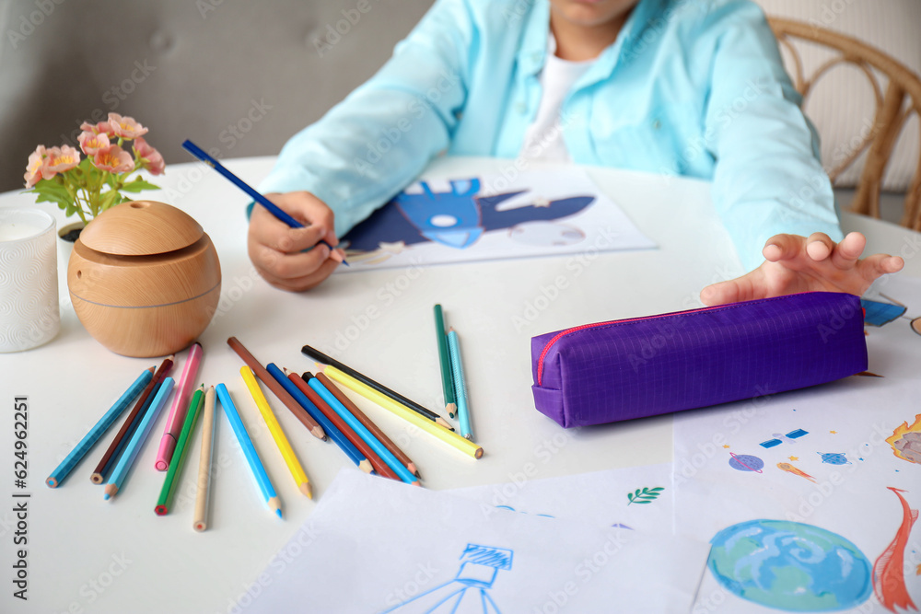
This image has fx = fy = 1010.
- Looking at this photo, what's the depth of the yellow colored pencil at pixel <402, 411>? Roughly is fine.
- 576 millimeters
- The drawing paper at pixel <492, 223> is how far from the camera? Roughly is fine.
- 842 millimeters
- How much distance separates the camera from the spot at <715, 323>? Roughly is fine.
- 585 millimeters
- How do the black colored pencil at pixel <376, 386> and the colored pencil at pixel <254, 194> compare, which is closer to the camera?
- the black colored pencil
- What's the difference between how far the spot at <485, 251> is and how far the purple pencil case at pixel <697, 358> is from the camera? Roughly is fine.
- 212 millimeters
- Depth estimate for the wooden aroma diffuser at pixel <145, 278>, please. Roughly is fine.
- 587 millimeters
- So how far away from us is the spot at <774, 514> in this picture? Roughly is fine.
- 518 millimeters
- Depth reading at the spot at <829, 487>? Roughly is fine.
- 537 millimeters
